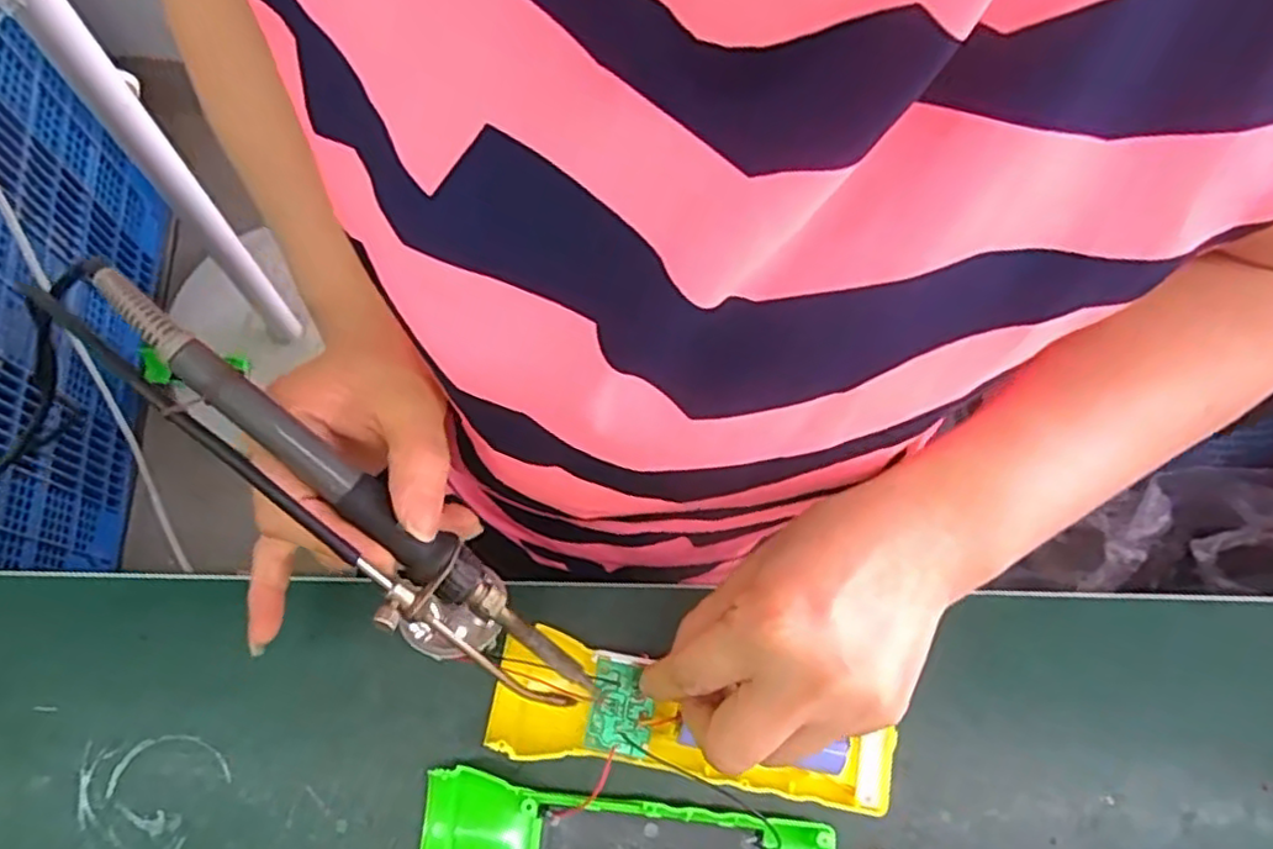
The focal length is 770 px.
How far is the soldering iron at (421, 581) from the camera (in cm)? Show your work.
Edge pixels: (71, 266), (558, 707)
Physical size across the line of sight: about 21.1 cm
Size in pixels = sqrt((558 - 71)^2 + (707 - 266)^2) = 657 px
Depth = focal length * physical size / size in pixels = 770 * 21.1 / 657 = 24.7 cm
